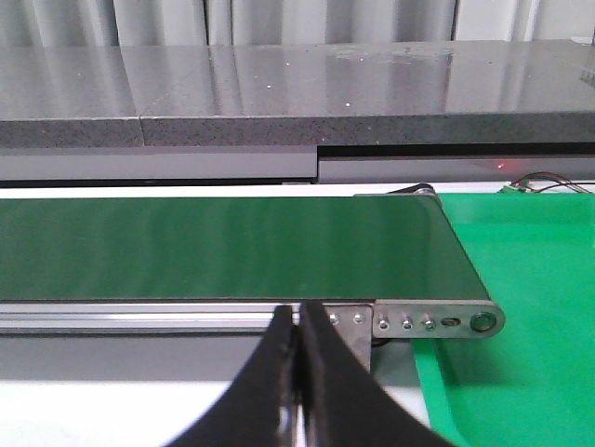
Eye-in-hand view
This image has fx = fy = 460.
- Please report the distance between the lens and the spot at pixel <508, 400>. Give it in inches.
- Depth: 11.9 inches.
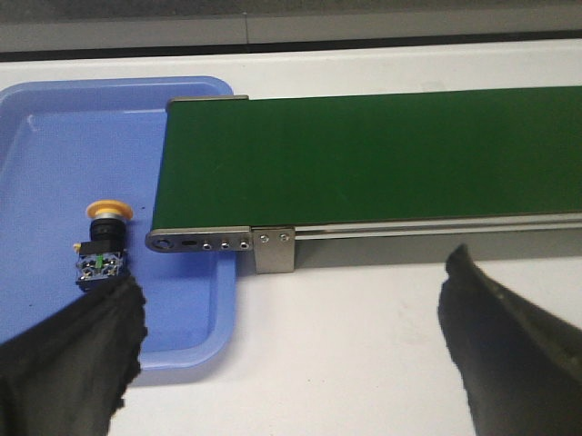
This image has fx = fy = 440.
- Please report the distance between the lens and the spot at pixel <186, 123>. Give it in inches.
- Depth: 16.3 inches.
